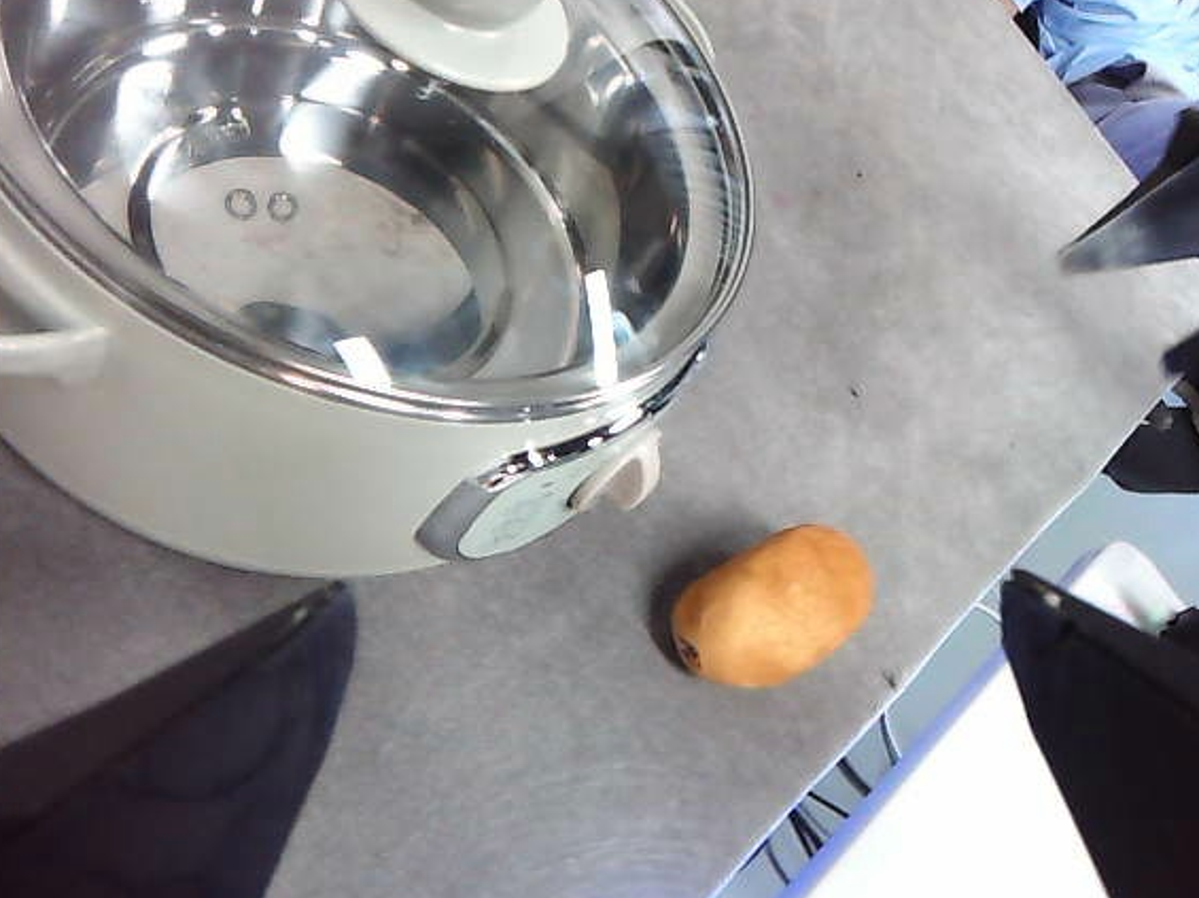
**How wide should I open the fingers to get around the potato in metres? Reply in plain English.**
0.055 m, roughly.

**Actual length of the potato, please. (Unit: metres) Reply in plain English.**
Around 0.093 m long.

